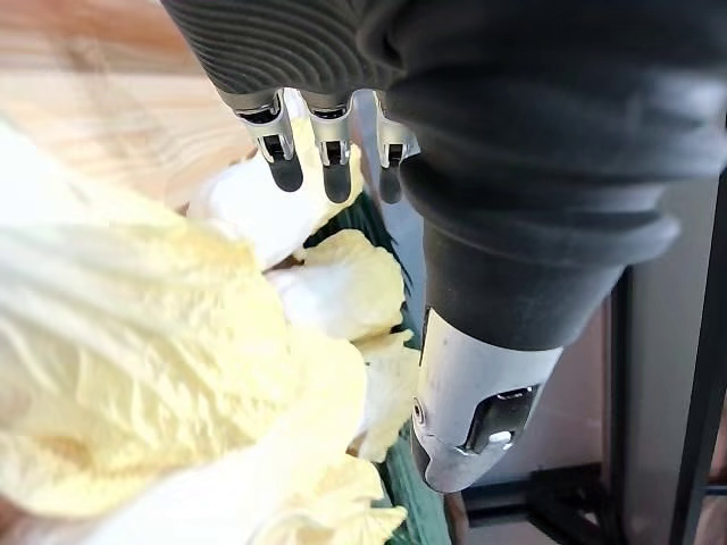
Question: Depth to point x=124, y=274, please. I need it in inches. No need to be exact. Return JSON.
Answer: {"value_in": 5}

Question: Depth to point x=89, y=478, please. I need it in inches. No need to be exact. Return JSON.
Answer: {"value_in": 5}

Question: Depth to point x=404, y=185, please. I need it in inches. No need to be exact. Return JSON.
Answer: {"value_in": 3}

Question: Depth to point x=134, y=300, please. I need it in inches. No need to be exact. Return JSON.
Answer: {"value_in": 5}

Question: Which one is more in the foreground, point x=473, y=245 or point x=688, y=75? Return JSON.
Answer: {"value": "point x=688, y=75"}

